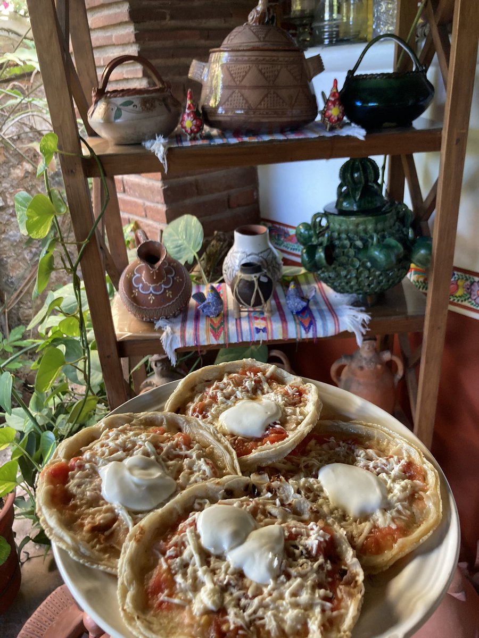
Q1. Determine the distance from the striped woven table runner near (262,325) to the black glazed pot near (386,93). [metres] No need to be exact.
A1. roughly 0.6 m

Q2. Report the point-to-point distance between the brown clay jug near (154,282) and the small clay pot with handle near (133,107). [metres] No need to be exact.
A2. approx 0.4 m

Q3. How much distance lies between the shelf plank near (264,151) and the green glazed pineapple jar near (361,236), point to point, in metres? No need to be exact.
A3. ~0.3 m

